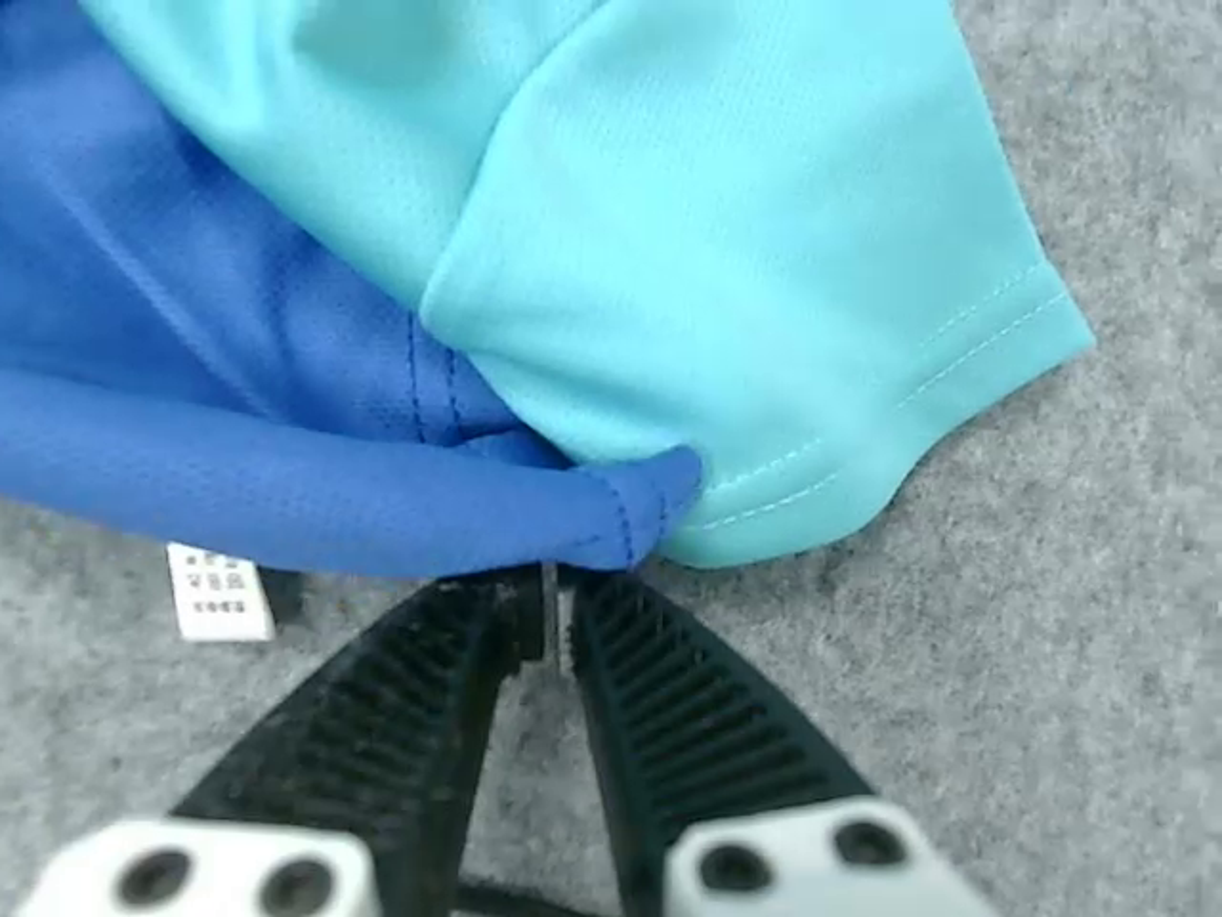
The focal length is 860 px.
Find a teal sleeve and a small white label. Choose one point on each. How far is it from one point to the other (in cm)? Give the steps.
Teal sleeve: pixel (764, 304), depth ≈ 13.0 cm
Small white label: pixel (218, 587), depth ≈ 12.7 cm
Difference across the image ≈ 9.1 cm
Depth difference = 13.0 − 12.7 = 0.3 cm
Straight-line distance = √(difference across the image² + depth difference²) = √(9.1² + 0.3²) = 9.1 cm
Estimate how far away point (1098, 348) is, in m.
0.161
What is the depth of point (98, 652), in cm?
12.7
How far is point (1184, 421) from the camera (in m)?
0.164
